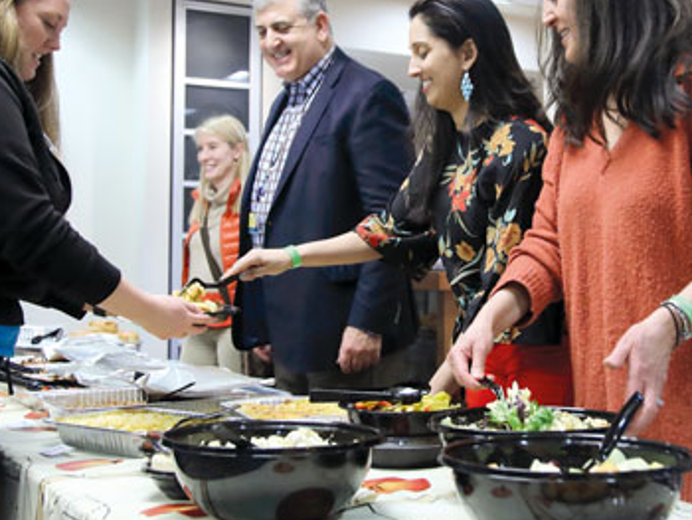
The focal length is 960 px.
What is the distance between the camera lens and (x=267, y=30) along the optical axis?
2466 millimetres

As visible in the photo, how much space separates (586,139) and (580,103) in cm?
6

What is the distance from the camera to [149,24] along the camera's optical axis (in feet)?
19.3

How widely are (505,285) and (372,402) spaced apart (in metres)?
0.26

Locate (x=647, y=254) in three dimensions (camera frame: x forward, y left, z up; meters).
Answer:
(1.29, -0.40, 0.01)

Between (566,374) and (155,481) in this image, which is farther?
(566,374)

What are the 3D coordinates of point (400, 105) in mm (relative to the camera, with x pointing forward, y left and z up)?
(2381, -135, 383)

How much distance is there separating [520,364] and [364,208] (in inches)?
33.3

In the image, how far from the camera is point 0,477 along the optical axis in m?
1.44

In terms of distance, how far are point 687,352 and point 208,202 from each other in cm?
310

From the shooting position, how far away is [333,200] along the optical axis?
2359 mm

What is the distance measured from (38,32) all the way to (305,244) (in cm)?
85

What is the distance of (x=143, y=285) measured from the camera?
602 cm

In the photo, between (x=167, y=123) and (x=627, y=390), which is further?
(x=167, y=123)

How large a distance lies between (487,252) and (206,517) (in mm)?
833

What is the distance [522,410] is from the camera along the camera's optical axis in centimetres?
108

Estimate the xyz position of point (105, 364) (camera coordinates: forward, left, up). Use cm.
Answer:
(222, 55, -24)

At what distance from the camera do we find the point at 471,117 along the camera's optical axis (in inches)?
72.1

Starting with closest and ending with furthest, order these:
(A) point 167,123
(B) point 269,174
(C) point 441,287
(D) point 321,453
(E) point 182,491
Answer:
(D) point 321,453
(E) point 182,491
(B) point 269,174
(C) point 441,287
(A) point 167,123

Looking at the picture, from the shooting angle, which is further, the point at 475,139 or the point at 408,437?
the point at 475,139

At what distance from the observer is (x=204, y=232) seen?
155 inches

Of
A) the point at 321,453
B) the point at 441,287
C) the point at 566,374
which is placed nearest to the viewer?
the point at 321,453

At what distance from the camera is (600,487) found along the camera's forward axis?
0.75m
